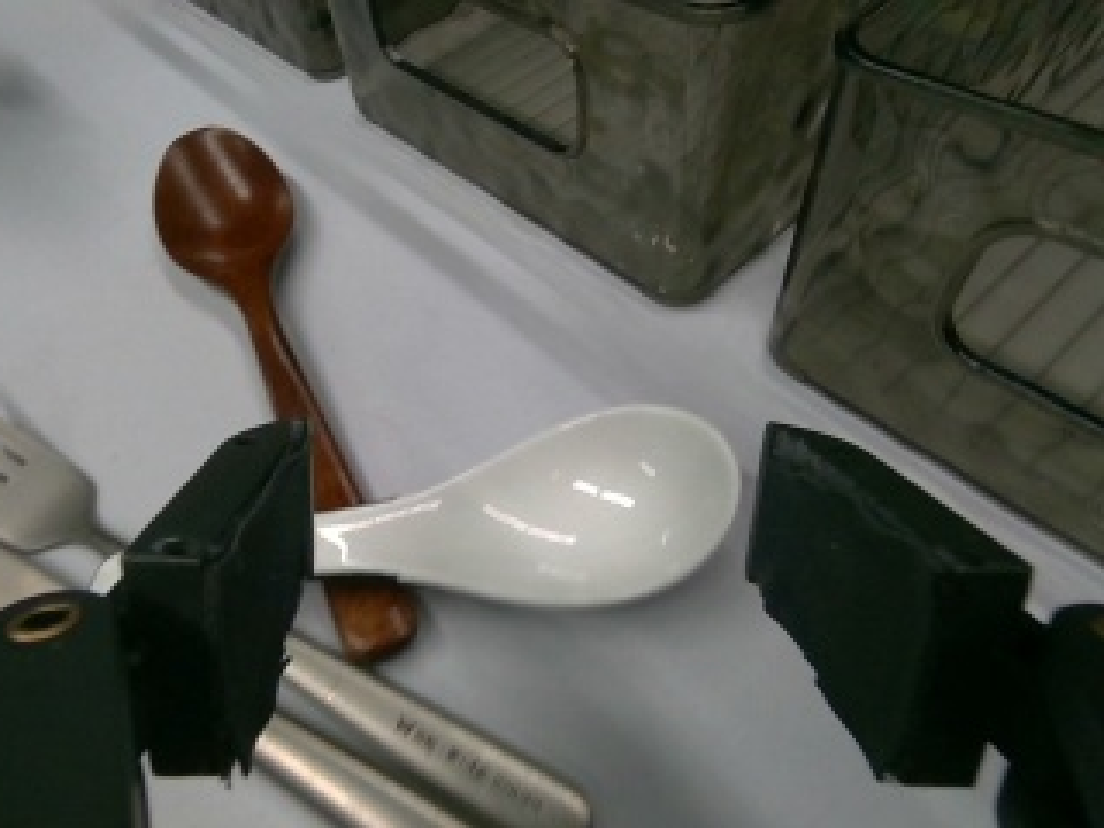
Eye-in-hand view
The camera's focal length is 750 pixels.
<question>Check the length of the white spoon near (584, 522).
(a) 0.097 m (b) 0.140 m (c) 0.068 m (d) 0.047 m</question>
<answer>c</answer>
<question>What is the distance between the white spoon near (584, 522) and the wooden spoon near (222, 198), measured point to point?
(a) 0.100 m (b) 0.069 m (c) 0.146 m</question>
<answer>c</answer>
